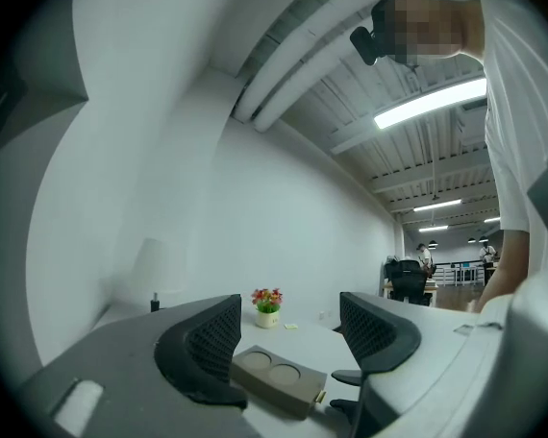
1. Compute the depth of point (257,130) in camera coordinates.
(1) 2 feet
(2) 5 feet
2
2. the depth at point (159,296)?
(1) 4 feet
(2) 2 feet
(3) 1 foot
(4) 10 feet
2
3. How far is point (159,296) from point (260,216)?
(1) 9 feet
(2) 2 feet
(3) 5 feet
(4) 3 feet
4
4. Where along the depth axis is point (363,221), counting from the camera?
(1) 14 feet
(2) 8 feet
2
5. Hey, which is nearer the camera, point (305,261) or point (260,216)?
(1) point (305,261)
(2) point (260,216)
2
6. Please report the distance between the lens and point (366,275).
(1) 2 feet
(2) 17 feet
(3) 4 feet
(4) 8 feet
4
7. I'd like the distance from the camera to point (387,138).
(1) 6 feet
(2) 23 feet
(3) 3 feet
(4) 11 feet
1
